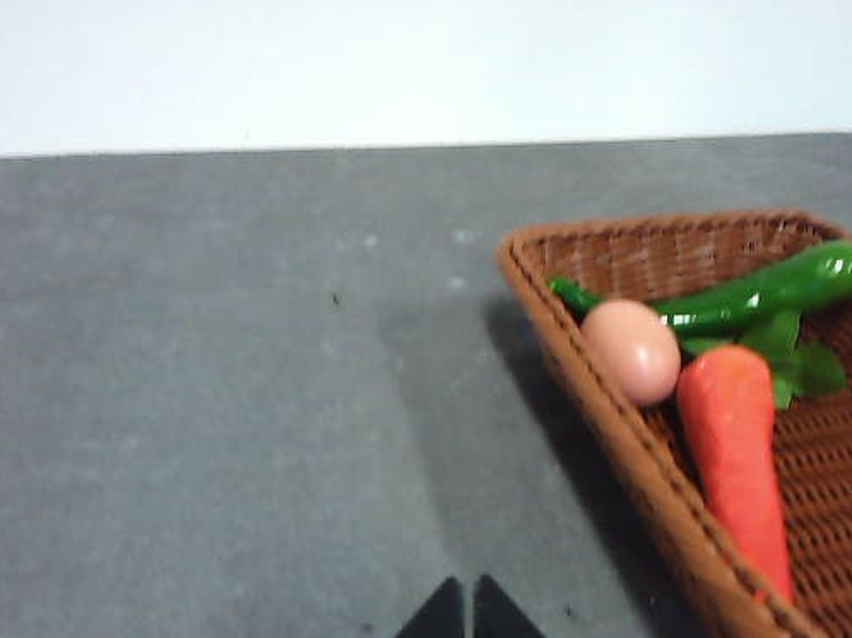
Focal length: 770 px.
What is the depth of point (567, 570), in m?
0.31
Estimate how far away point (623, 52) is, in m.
0.72
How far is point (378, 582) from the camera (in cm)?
30.3
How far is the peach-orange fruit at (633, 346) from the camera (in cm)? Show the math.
Physical span ≈ 5.4 cm
Edges: (598, 306), (672, 391)
Apparent span = √((672 - 598)² + (391 - 306)²) = 113 px
Depth = focal length × physical span / apparent span = 770 × 5.4 / 113 = 36.8 cm
